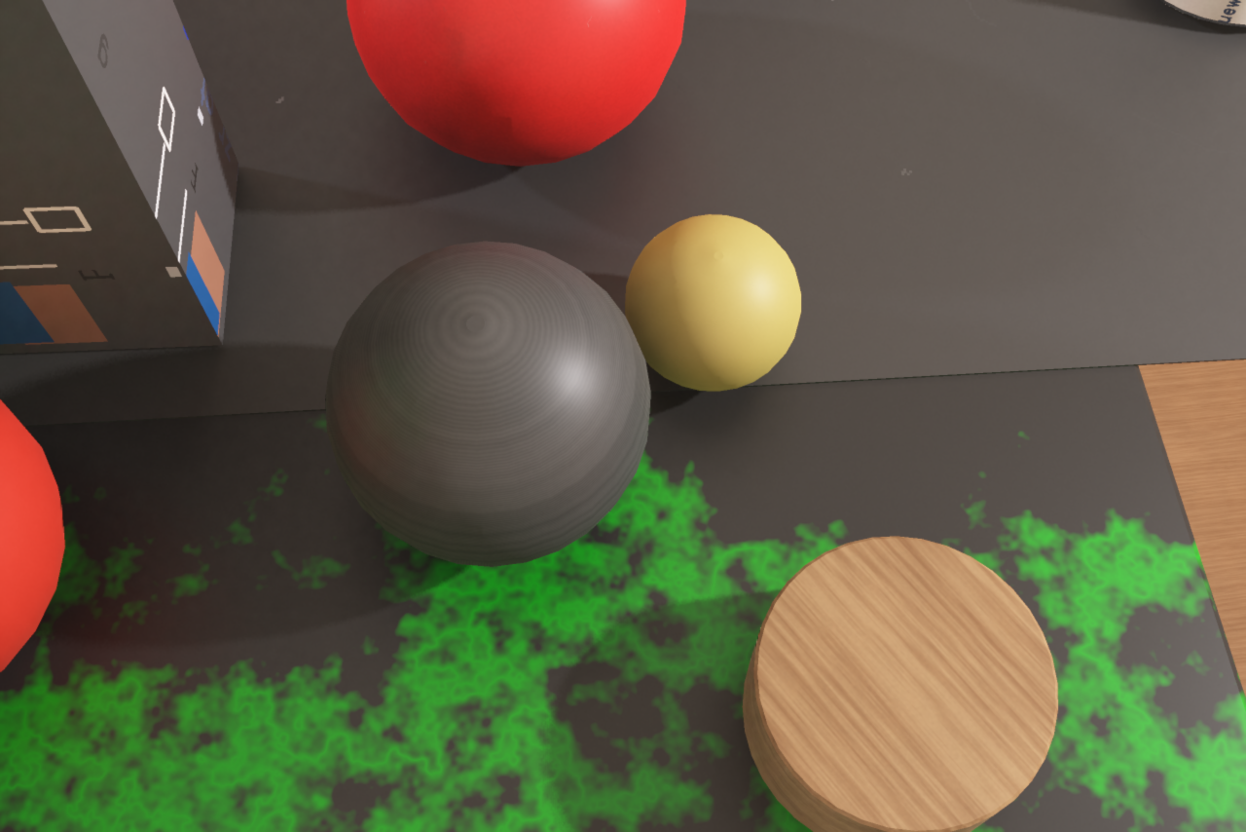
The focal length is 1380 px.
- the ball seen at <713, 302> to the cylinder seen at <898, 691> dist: 3.5 in.
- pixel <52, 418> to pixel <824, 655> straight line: 7.3 in.
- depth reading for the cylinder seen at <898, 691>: 10.5 in.
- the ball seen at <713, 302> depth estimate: 11.5 in.
